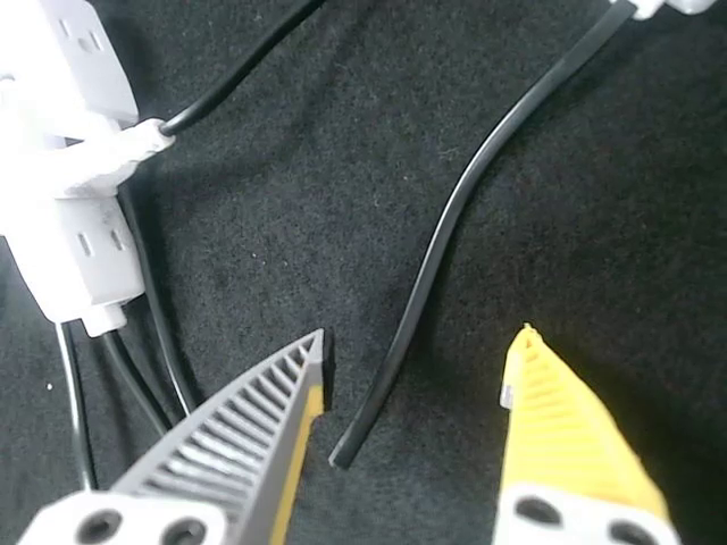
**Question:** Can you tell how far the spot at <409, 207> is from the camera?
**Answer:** About 14.2 cm

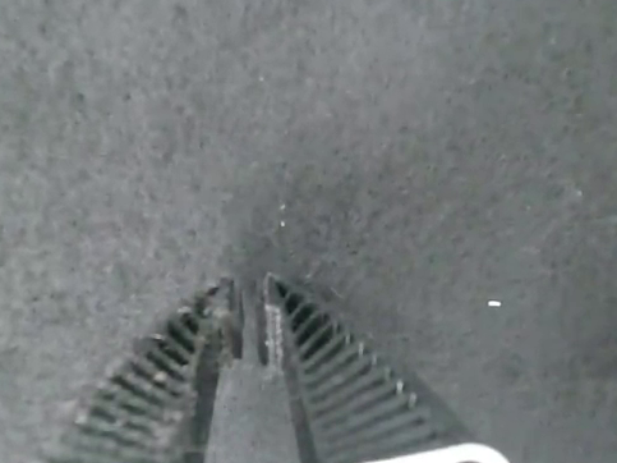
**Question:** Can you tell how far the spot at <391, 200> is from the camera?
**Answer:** About 12.5 cm

